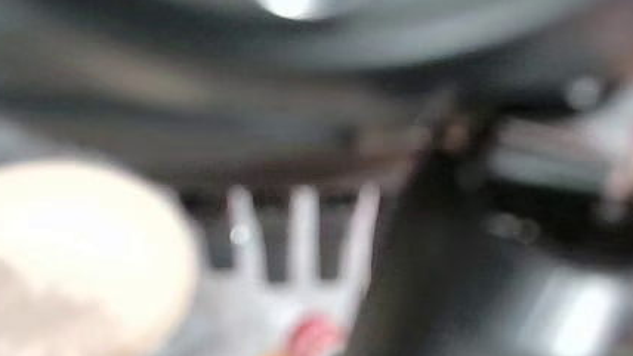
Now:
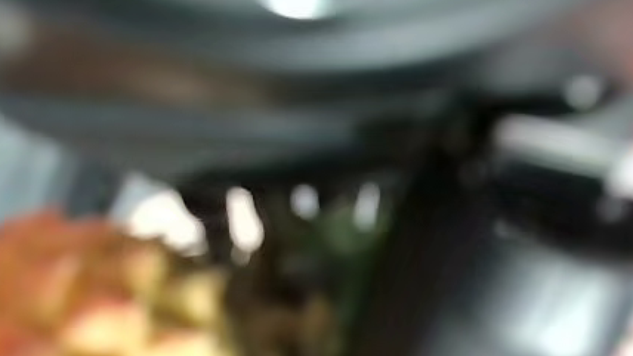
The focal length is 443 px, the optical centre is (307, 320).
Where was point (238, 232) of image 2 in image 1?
moved
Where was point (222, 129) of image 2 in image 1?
on the gripper
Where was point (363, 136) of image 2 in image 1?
on the gripper
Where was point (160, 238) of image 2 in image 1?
moved
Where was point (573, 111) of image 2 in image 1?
on the gripper
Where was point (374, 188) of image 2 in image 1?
on the gripper
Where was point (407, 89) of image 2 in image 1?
on the gripper
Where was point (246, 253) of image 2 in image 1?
moved
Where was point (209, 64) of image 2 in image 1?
on the gripper
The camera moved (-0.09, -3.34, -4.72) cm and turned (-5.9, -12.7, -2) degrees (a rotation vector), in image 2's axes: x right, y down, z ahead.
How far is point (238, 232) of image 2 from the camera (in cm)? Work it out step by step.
In image 1: it moved, so can't triangulate
Estimated depth ~ 12.0 cm
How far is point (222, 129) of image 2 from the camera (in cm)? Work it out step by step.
In image 1: it moves with the camera, so can't triangulate
Estimated depth ~ 5.5 cm
